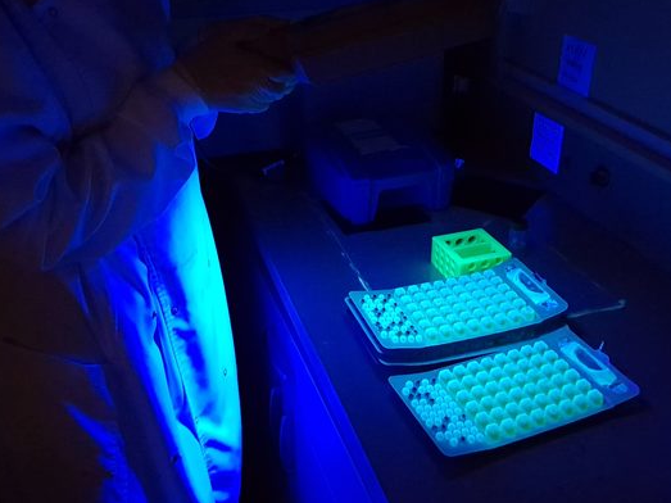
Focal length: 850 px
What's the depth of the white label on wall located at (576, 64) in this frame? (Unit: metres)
1.70 metres

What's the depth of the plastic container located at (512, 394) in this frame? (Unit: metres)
1.25 metres

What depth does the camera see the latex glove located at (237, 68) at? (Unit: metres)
1.37 metres

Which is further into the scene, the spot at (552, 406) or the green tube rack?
The green tube rack

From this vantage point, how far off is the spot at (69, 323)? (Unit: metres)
1.37 metres

